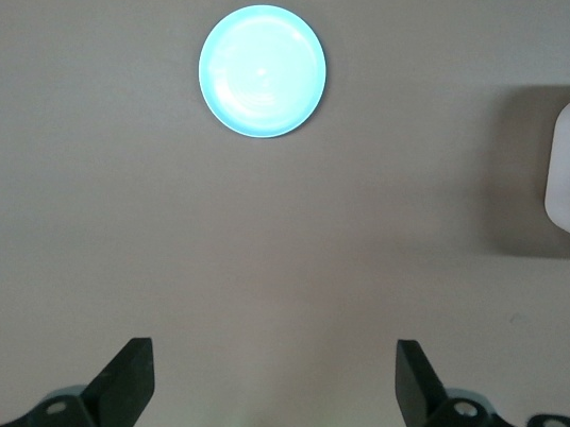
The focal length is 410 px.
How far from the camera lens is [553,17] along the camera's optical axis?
0.56m

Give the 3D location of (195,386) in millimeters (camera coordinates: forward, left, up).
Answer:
(725, 156, -301)

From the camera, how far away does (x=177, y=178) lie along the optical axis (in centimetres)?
65.4

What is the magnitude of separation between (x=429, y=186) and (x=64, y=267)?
610mm

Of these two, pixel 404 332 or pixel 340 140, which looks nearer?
pixel 340 140

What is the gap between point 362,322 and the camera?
0.67 m

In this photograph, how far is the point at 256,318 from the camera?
0.69 metres

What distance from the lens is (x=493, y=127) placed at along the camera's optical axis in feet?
1.95

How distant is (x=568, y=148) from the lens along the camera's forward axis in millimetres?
526

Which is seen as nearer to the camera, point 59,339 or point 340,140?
point 340,140

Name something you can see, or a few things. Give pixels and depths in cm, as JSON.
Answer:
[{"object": "blue plate", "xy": [263, 71], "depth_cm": 60.3}]

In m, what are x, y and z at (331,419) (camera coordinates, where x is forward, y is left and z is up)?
(0.713, -0.080, -0.356)

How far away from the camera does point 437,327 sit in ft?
2.17

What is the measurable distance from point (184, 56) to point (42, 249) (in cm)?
39.9

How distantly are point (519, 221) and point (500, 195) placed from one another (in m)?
0.05

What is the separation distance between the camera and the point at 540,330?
646 millimetres

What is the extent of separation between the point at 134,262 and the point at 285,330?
0.899 feet
